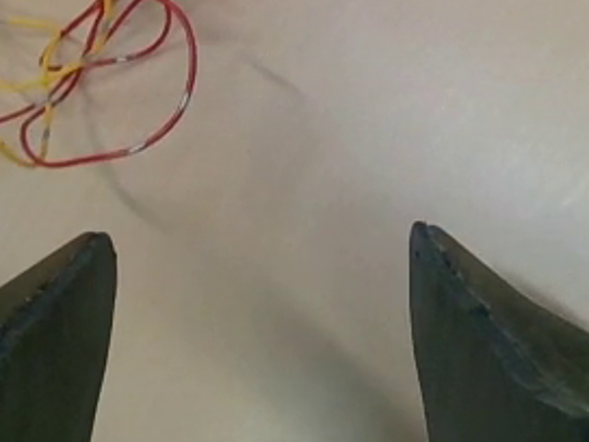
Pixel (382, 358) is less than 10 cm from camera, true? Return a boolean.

False

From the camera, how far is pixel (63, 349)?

I'd say 11.6 cm.

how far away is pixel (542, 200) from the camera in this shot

17.6 cm from the camera.

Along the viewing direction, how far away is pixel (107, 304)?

The depth is 14.4 cm.

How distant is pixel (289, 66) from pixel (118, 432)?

Best guess: 9.9 cm.

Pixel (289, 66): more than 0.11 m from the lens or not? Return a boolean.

True

